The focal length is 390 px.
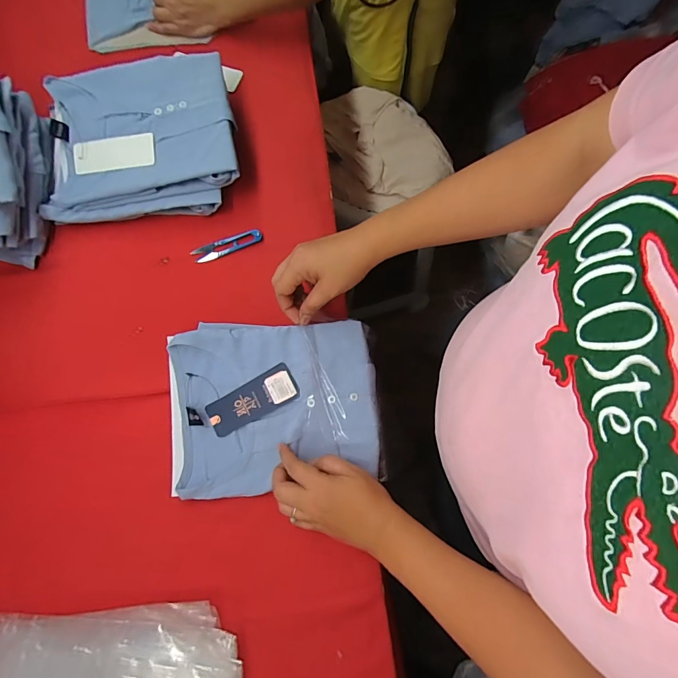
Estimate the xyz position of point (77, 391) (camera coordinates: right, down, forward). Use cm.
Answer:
(-35.4, 7.0, 52.9)

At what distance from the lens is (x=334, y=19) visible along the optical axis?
85.7 centimetres

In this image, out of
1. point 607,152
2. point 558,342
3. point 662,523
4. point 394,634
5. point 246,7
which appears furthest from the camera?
point 394,634

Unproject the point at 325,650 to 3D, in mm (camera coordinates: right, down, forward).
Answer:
(-16, 370, 465)

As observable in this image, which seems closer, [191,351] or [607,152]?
[607,152]

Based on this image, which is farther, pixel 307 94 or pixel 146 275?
pixel 307 94

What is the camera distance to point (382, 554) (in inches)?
16.46

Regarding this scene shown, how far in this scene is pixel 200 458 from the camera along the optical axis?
49.7 cm

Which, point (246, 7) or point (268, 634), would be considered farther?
point (246, 7)

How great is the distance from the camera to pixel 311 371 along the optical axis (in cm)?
50.0

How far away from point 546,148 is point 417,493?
44.52 inches

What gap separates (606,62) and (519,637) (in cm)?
109.4

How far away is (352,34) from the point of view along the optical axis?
84.7cm

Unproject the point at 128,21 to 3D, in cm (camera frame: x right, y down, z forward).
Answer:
(-36.6, -55.2, 67.9)

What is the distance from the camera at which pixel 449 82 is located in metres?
1.537

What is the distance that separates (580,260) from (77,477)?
0.611 metres

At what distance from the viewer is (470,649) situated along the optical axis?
338mm

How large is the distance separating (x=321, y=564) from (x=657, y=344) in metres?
0.454

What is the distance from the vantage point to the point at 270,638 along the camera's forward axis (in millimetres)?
458

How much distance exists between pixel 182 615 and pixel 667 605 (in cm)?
49.1

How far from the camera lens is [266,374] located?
50.6 cm

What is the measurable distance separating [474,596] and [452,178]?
15.64 inches

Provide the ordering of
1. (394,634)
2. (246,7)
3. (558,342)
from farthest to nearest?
(394,634) > (246,7) > (558,342)
